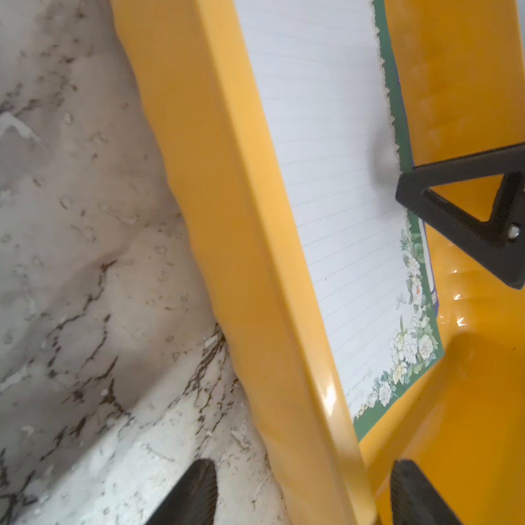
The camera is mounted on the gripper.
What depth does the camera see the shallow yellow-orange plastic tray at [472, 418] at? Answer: 239 millimetres
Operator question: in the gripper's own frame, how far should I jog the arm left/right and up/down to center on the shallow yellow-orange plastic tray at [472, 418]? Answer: 122 millimetres to the right, then 101 millimetres down
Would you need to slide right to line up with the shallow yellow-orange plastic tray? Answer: yes
